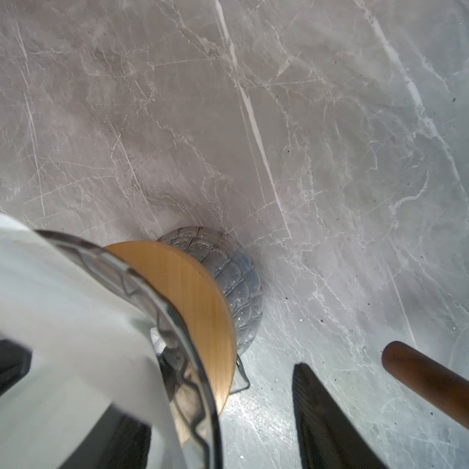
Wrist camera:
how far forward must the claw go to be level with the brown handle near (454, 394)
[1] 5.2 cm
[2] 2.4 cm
[2] 2.4 cm
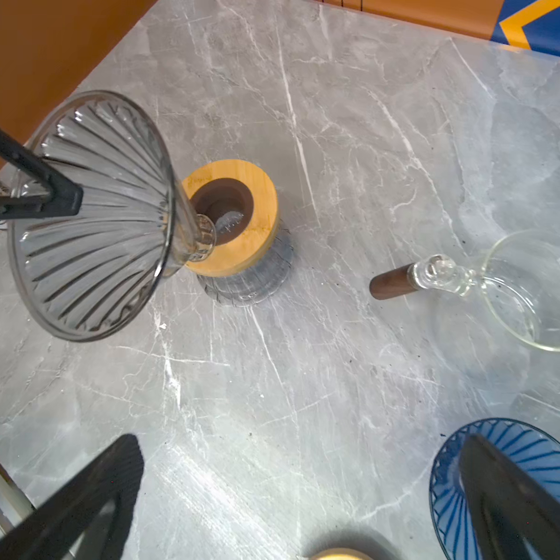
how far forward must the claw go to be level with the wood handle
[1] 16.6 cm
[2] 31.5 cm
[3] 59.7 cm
[1] 16.6 cm
